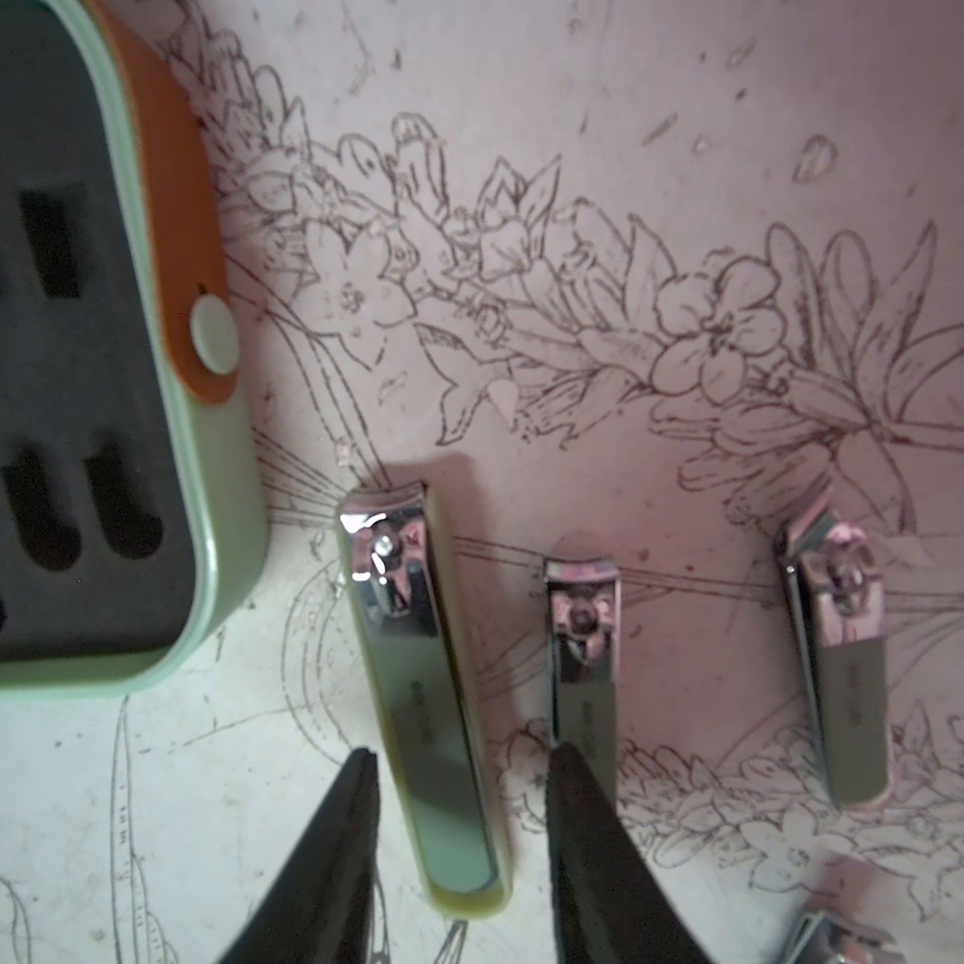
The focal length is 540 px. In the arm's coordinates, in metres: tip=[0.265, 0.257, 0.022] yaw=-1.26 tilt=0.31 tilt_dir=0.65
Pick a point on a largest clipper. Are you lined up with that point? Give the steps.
Largest clipper: pixel (414, 667)
Going straight down, the gripper lands at: (468, 762)
Offset right in the picture ~ -0.010 m
Offset up in the picture ~ 0.019 m
Picture right, in the arm's axes = (cos(yaw), sin(yaw)) = (cos(-1.26), sin(-1.26)) = (0.306, -0.952)
Picture up, in the arm's axes = (-sin(yaw), cos(yaw)) = (0.952, 0.306)
Move = offset right * picture right + offset up * picture up = -0.010 * (0.306, -0.952) + 0.019 * (0.952, 0.306) = (0.015, 0.015) m
Target = tip + move = (0.265, 0.257) + (0.015, 0.015) = (0.280, 0.272) m
Length of the move = sqrt(0.015**2 + 0.015**2) = 0.021 m
Lined up (within 0.02 m)? 0.021 >= 0.02, so no
